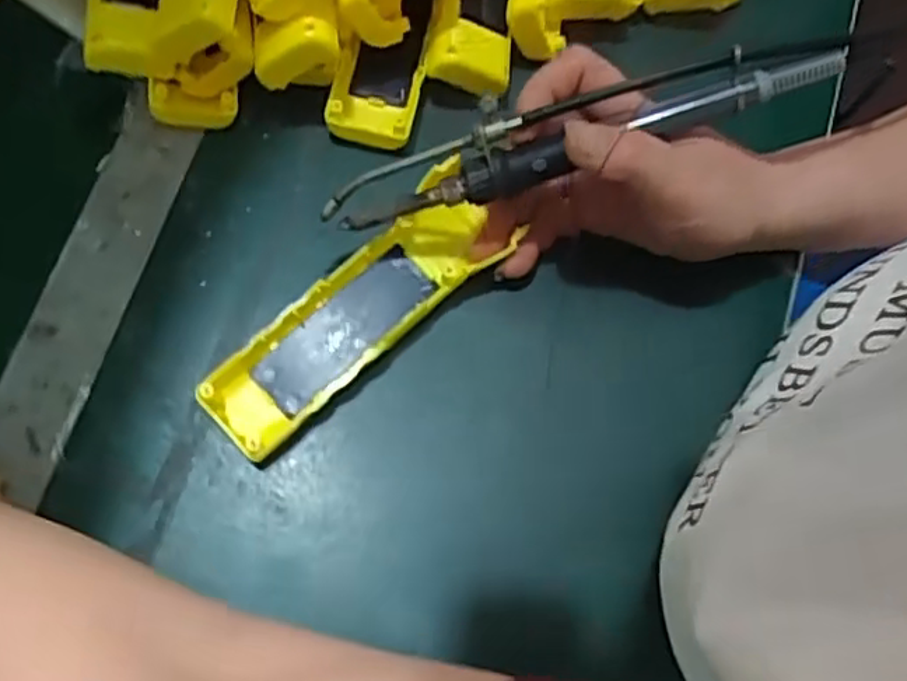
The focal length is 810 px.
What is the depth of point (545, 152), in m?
0.32
